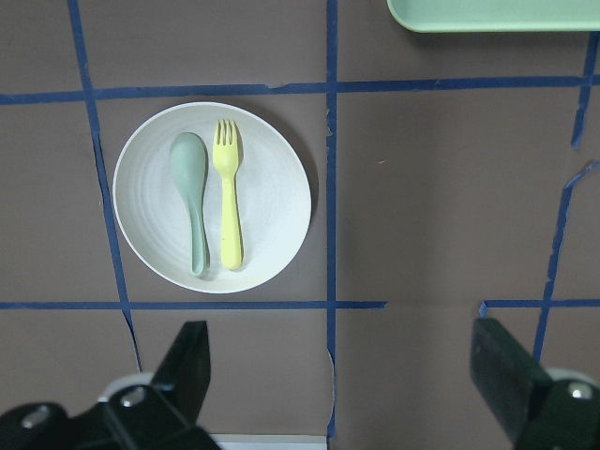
### Compute the x-y correction (end-effector frame, no approach) needed to point the gripper at the fork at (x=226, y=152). I need it in cm. A rough figure will do.
left by 10 centimeters and up by 5 centimeters

### Tell me how far the end effector's fingertips are from the plate at (x=274, y=191). I need it in cm. A rough figure will do.
approximately 31 centimeters

### Measured only along the gripper's pointing direction, how far away from the fingertips is the fork? I need it in cm. A rough figure will do.
approximately 28 centimeters

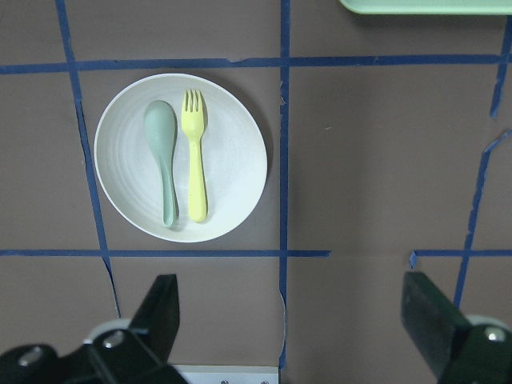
### Compute the x-y correction (end-effector frame, no approach) needed to point the gripper at the fork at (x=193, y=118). I need it in cm. A rough figure will do.
left by 10 centimeters and up by 6 centimeters

### Tell me how far the end effector's fingertips are from the plate at (x=234, y=146). I need it in cm. A rough figure will do.
approximately 30 centimeters

### Measured only along the gripper's pointing direction, how far away from the fingertips is the fork? I need it in cm. A rough figure will do.
approximately 28 centimeters

